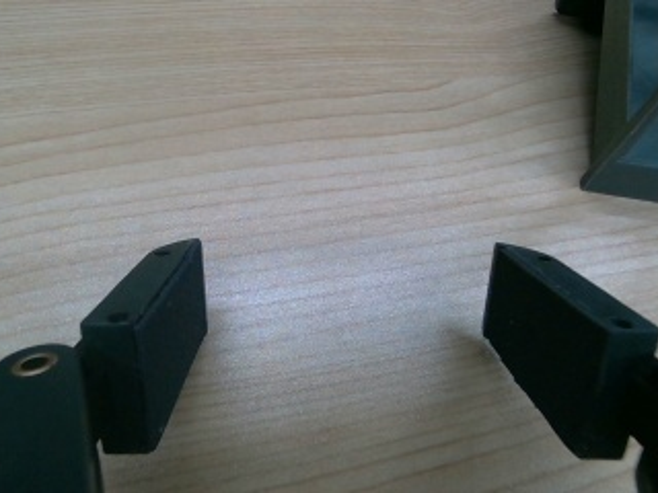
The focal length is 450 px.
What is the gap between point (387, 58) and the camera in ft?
0.535

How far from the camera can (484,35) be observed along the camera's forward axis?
17.5cm

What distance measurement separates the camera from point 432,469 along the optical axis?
3.91 inches

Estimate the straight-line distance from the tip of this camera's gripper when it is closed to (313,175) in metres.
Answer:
0.037

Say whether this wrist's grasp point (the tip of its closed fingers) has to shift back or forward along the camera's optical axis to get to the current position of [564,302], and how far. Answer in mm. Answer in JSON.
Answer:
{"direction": "back", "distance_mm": 43}

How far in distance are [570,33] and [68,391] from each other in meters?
0.207

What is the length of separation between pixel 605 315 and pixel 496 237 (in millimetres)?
68

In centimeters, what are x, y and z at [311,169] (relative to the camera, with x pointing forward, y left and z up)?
(13.6, 0.6, 2.3)

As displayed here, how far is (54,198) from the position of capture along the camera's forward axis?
122mm

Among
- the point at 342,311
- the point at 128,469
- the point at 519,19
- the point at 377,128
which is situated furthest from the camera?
the point at 519,19

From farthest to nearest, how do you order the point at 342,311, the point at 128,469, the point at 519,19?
the point at 519,19 > the point at 342,311 > the point at 128,469

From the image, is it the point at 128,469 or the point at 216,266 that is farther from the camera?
the point at 216,266

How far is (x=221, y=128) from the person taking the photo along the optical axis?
140 mm

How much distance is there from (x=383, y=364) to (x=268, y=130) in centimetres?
8.0

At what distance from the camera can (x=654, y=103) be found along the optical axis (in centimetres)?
11.6

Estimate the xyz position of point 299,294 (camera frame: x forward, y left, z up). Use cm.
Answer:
(11.6, 0.8, -1.3)

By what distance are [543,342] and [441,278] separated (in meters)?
0.047

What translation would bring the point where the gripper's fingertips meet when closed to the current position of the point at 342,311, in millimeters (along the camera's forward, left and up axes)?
(1, 0, -9)

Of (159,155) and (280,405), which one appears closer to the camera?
(280,405)

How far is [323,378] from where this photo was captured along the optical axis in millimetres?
106

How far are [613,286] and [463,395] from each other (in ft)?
0.183

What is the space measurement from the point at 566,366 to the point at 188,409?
0.077 m

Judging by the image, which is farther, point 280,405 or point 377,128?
point 377,128

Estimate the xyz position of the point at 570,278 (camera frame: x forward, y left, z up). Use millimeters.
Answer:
(77, -40, -5)

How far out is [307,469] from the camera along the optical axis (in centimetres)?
9.7

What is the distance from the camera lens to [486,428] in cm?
10.5

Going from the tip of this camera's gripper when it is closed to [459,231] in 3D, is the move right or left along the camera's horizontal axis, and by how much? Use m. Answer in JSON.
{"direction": "right", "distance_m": 0.034}
